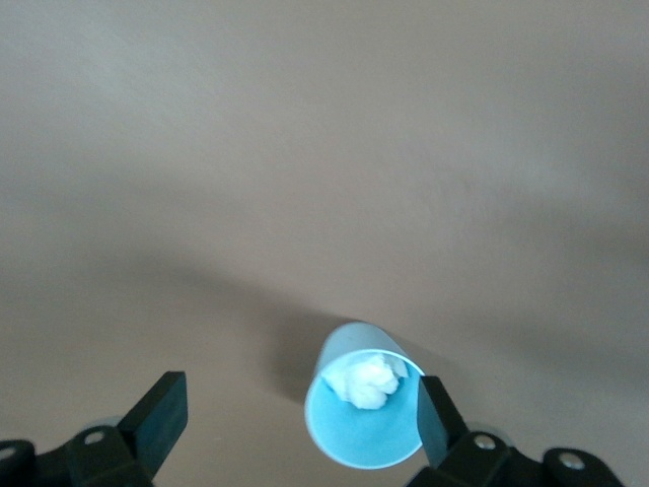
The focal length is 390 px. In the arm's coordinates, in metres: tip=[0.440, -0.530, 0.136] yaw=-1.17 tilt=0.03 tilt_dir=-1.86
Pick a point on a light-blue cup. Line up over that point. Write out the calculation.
Light-blue cup: pixel (361, 438)
Going straight down, the gripper lands at: (310, 310)
Offset right in the image ≈ 0.033 m
Offset up in the image ≈ -0.075 m
Image right, in the arm's axes = (cos(yaw), sin(yaw)) = (cos(-1.17), sin(-1.17)) = (0.390, -0.921)
Image up, in the arm's axes = (-sin(yaw), cos(yaw)) = (0.921, 0.390)
Move = offset right × image right + offset up × image up = 0.033 × (0.390, -0.921) + (-0.075) × (0.921, 0.390) = (-0.056, -0.060) m
Target = tip + move = (0.440, -0.530) + (-0.056, -0.060) = (0.384, -0.590) m
Distance to move = √((-0.056)² + (-0.060)²) = 0.082 m
Lined up before the move (within 0.02 m)? 0.082 ≥ 0.02, so no
